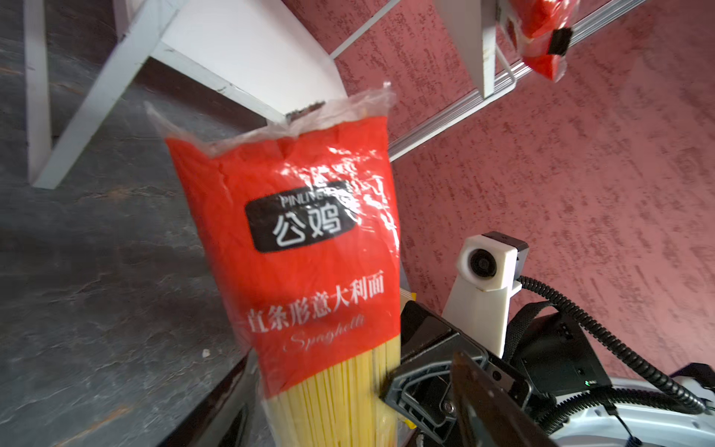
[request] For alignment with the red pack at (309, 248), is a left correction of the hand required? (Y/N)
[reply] Y.
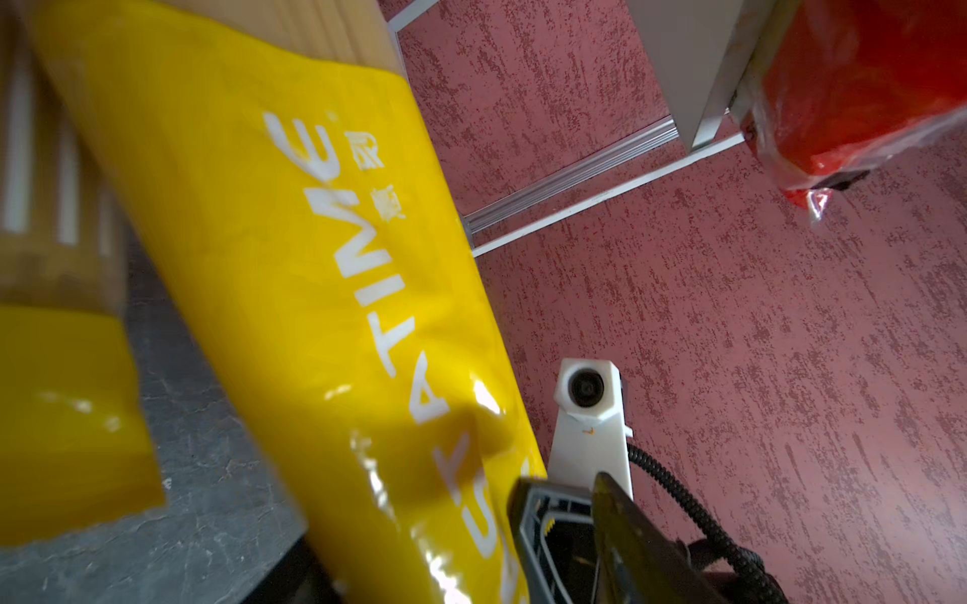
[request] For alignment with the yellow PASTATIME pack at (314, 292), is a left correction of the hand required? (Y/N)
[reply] Y.
